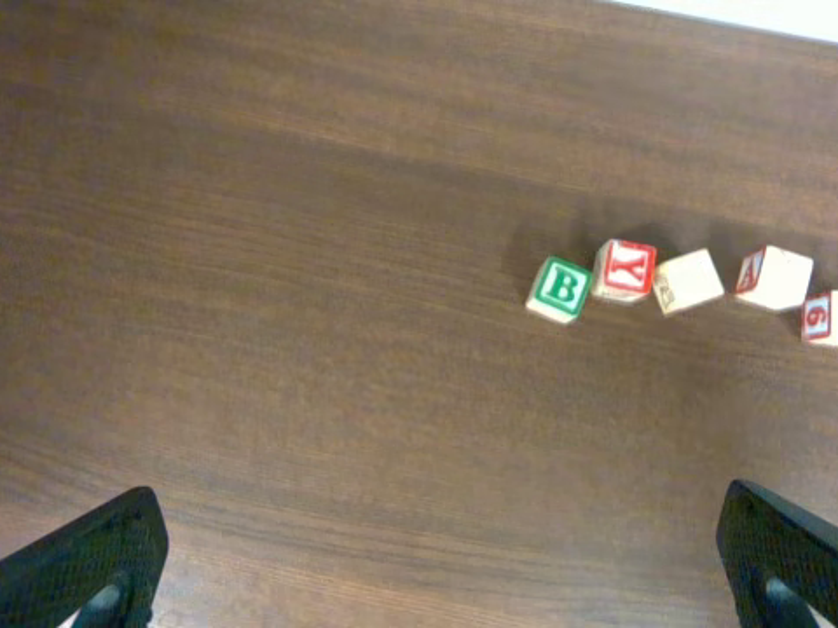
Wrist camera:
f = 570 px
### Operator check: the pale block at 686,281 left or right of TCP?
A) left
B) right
B

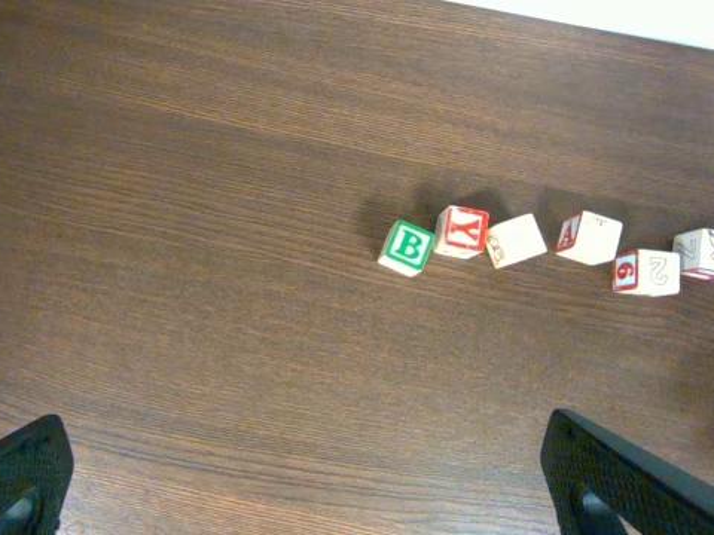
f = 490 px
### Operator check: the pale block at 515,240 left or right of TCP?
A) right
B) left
A

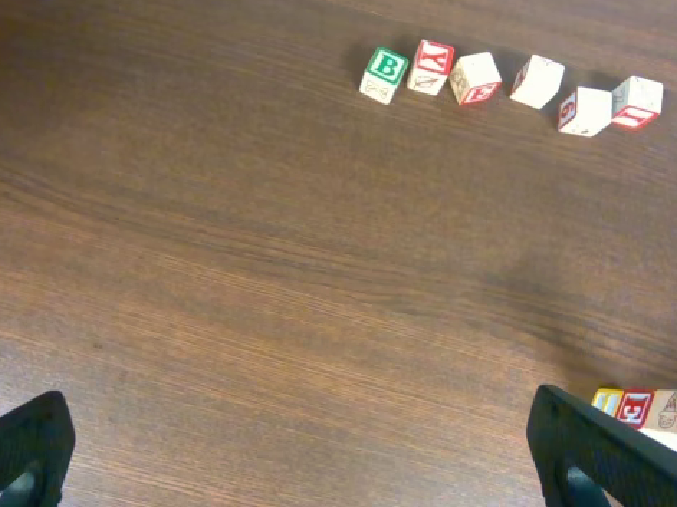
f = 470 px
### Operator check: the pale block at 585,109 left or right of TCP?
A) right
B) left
A

